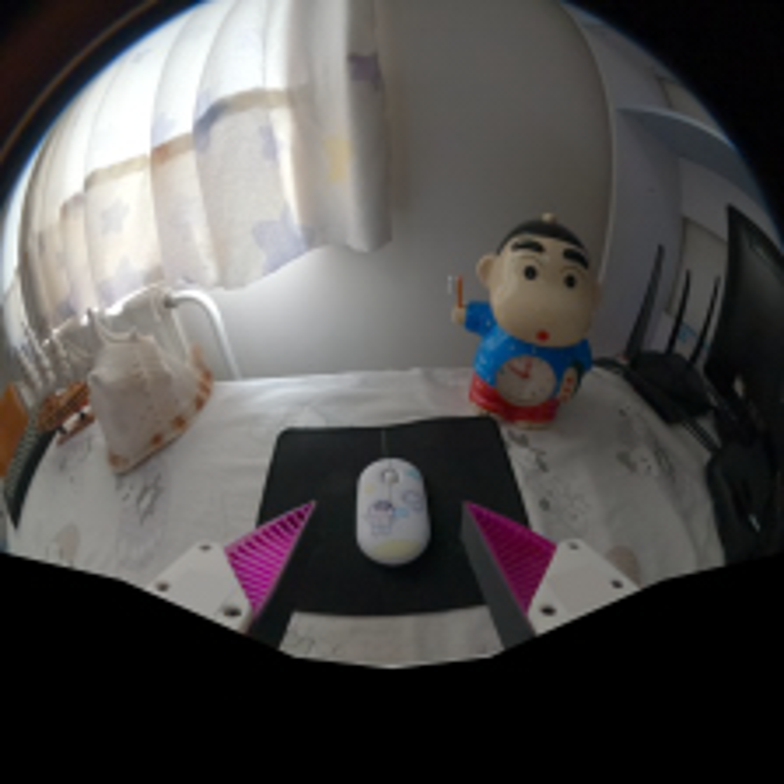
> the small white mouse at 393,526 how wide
About 54 millimeters, judging by the image.
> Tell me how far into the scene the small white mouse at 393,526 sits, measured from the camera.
Looks like 221 millimeters.
